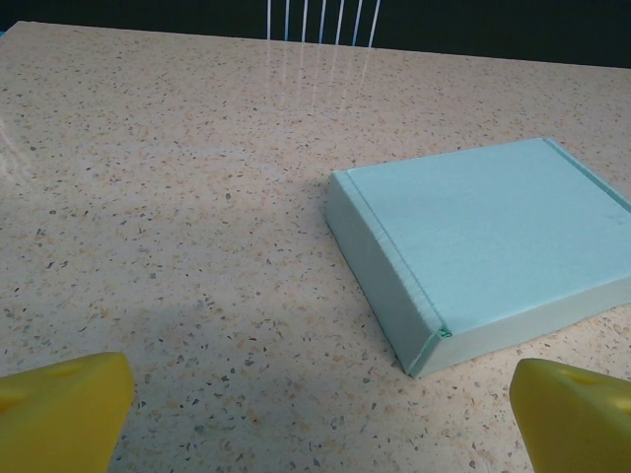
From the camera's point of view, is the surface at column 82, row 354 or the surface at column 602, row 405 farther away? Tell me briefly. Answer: Farther: the surface at column 82, row 354
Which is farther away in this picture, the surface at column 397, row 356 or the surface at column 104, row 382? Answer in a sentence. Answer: I'd go with the surface at column 397, row 356.
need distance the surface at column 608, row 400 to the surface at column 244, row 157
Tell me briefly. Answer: approx 9.5 inches
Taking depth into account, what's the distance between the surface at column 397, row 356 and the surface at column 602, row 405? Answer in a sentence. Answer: The distance is about 4.6 inches.
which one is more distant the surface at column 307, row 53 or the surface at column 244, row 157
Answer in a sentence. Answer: The surface at column 307, row 53 is more distant.
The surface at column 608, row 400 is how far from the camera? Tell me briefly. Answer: Estimated at 2.7 inches.
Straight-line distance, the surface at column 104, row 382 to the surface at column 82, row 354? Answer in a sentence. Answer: I'd say 4.0 inches.
